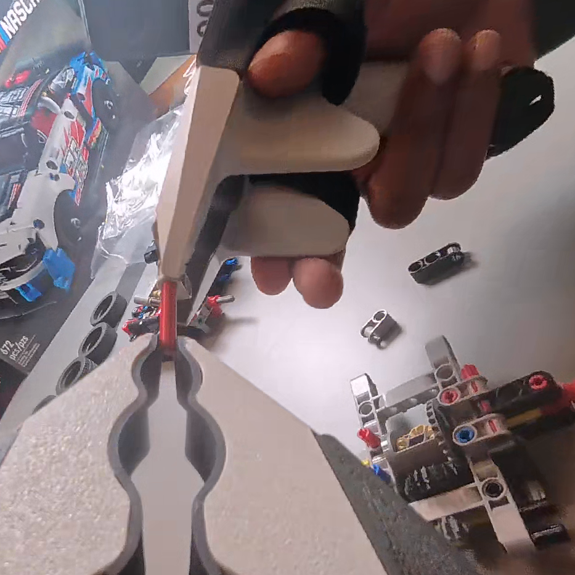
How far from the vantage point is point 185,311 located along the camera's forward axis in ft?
0.554

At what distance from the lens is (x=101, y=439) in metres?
0.085

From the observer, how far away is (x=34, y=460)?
0.251 ft

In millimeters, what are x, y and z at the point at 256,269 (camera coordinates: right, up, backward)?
(-14, 6, -201)

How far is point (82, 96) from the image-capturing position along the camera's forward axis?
1.992ft

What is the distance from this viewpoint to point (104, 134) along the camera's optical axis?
2.051 feet

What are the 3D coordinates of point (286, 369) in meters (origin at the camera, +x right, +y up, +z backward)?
(-0.002, -0.048, -0.283)

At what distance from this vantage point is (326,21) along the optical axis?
172 millimetres

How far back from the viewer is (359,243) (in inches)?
12.64

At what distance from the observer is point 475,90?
20.4 cm

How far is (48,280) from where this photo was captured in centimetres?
57.1
